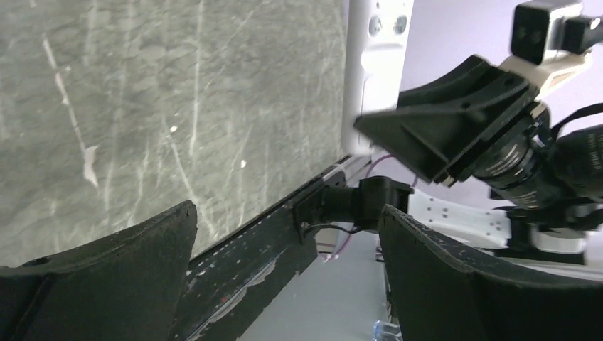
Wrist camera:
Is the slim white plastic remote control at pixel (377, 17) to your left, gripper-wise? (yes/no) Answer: No.
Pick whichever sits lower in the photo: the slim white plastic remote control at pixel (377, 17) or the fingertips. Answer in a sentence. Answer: The fingertips are lower in the photo.
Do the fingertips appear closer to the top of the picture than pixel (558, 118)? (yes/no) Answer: No.
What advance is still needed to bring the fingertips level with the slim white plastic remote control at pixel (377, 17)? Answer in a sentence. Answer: Measured along the approach axis, the fingertips are short of the slim white plastic remote control at pixel (377, 17) by 12.6 centimetres.
